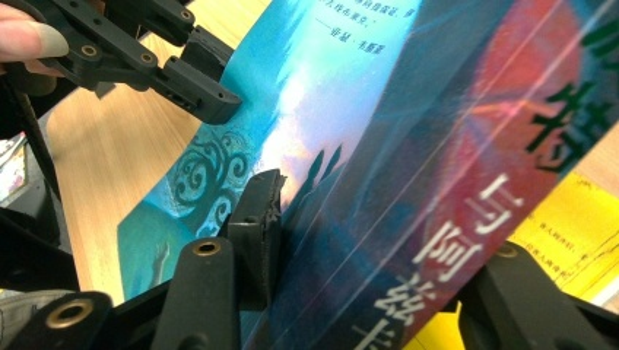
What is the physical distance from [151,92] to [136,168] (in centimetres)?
7.8

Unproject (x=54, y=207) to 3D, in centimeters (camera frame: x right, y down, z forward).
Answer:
(-94.1, 12.2, 116.7)

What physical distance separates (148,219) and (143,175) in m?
0.048

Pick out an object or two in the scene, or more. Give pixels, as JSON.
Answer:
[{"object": "book", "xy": [409, 181]}]

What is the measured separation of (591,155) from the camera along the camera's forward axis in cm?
15.8

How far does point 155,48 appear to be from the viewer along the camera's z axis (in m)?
0.311

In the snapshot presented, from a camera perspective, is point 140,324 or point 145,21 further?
point 145,21

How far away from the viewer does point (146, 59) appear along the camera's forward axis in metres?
0.147

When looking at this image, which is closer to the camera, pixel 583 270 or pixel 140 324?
pixel 140 324

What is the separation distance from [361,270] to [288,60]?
0.126 m

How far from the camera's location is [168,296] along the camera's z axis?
55mm

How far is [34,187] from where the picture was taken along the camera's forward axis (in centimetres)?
121.4

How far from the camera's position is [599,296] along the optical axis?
0.432 ft

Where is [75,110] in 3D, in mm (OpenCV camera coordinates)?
(-229, -64, 309)

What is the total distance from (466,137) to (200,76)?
13.8 cm

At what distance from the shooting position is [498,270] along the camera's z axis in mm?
61

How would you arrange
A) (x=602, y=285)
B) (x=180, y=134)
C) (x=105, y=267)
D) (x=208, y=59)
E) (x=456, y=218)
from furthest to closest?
1. (x=180, y=134)
2. (x=105, y=267)
3. (x=208, y=59)
4. (x=602, y=285)
5. (x=456, y=218)

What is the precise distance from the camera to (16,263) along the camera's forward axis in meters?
0.327
